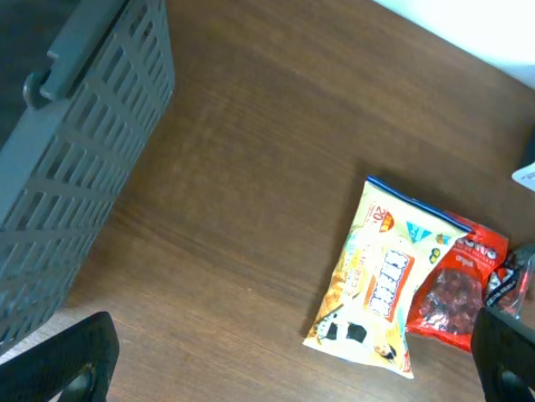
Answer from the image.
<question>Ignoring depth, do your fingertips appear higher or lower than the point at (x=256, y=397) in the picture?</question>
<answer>Higher.</answer>
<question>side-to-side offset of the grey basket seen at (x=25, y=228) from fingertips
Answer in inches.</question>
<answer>Left 7.1 inches.</answer>
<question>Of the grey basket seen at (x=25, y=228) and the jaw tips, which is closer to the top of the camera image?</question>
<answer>The grey basket seen at (x=25, y=228).</answer>
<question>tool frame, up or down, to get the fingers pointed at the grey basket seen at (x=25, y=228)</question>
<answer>Down.</answer>
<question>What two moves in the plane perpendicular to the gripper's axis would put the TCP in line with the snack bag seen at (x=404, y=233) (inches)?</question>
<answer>Right 5.0 inches / down 6.0 inches.</answer>
